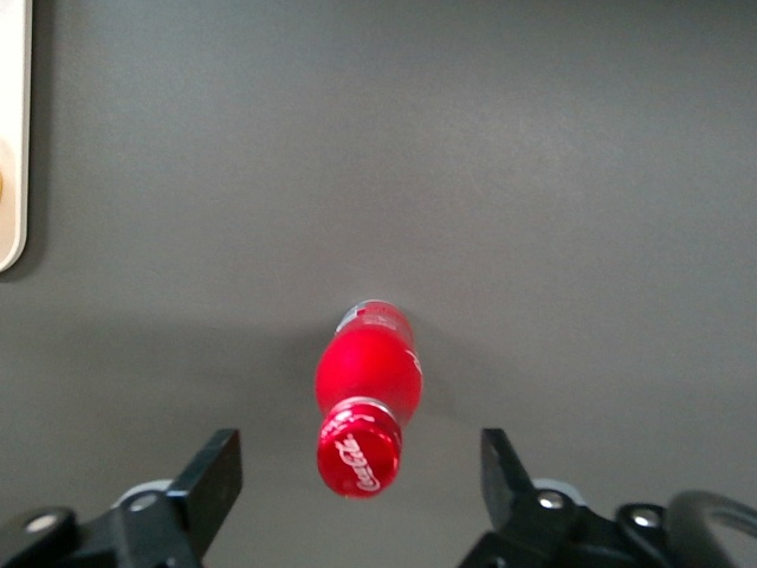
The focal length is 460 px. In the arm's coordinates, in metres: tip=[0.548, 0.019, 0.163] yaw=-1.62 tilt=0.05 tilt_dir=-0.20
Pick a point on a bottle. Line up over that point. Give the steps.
Bottle: pixel (369, 375)
Spot straight below the gripper: (355, 441)
Offset right in the picture ~ 0.004 m
Offset up in the picture ~ 0.015 m
Picture right, in the arm's axes = (cos(yaw), sin(yaw)) = (cos(-1.62), sin(-1.62)) = (-0.049, -0.999)
Picture up, in the arm's axes = (-sin(yaw), cos(yaw)) = (0.999, -0.049)
Move = offset right * picture right + offset up * picture up = 0.004 * (-0.049, -0.999) + 0.015 * (0.999, -0.049) = (0.015, -0.005) m
New position = tip + move = (0.548, 0.019) + (0.015, -0.005) = (0.563, 0.014) m
Distance to move = sqrt(0.015**2 + (-0.005)**2) = 0.016 m
Already lined up (within 0.02 m)? 0.016 < 0.02, so yes
